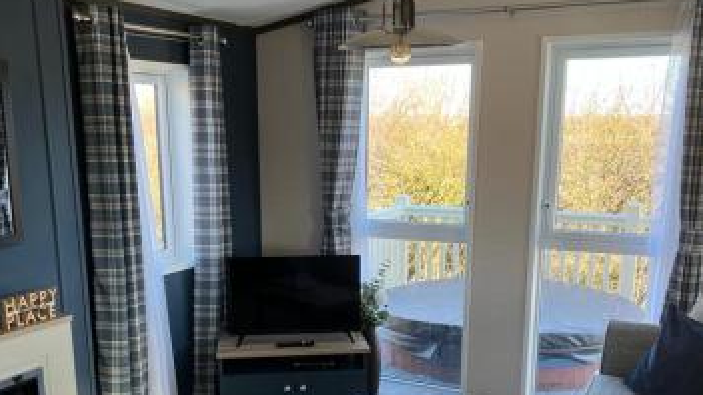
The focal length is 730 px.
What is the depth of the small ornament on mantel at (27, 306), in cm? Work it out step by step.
Edges: (0, 314), (57, 301)
True span ≈ 24.9 cm
Span in the image = √((57 - 0)² + (314 - 301)²) = 58 px
Distance from the camera = focal length × true span / span in the image = 730 × 24.9 / 58 = 313.4 cm
